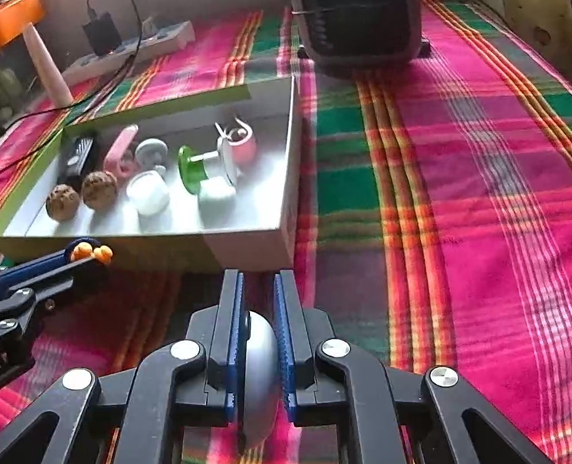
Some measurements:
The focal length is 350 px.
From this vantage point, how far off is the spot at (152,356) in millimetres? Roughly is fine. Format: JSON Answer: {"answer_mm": 77}
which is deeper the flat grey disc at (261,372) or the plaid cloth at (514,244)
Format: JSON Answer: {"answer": "plaid cloth"}
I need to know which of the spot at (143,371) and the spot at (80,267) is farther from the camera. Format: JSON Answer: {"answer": "spot at (80,267)"}
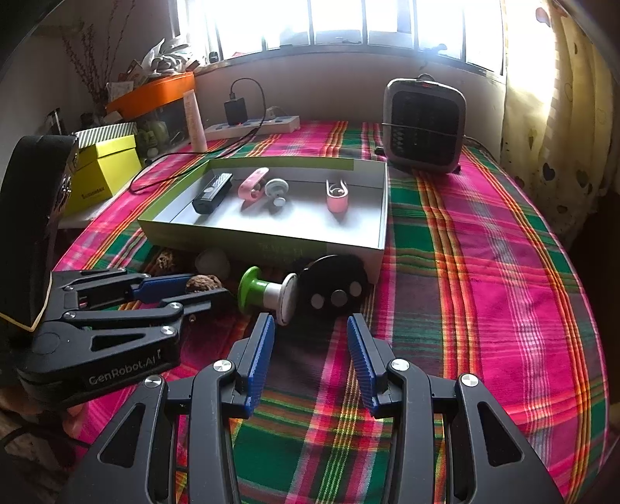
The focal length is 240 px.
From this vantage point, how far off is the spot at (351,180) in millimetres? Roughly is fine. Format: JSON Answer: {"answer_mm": 265}
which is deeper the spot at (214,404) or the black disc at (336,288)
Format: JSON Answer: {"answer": "black disc at (336,288)"}
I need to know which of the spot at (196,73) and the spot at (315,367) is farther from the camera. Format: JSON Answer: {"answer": "spot at (196,73)"}
